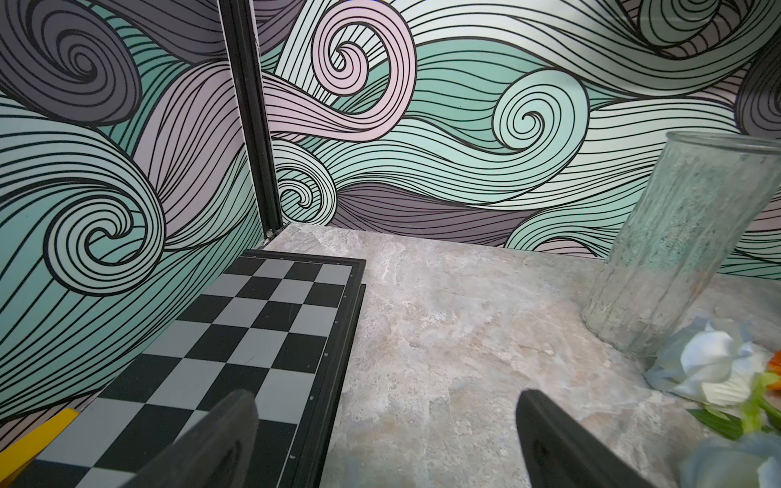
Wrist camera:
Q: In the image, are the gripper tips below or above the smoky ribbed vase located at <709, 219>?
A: The gripper tips appear below the smoky ribbed vase located at <709, 219> in the image.
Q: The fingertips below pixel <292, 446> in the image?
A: No.
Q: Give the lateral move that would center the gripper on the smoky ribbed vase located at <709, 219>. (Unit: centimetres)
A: Close to 26.6 cm right.
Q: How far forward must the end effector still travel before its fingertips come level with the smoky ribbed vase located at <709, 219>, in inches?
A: Around 5.8 in to go.
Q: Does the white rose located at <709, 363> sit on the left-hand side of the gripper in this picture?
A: No
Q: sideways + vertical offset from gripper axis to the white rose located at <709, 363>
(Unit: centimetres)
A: It's 25.6 cm right and 8.4 cm down in the gripper's frame.
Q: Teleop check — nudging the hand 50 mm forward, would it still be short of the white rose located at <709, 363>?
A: Yes
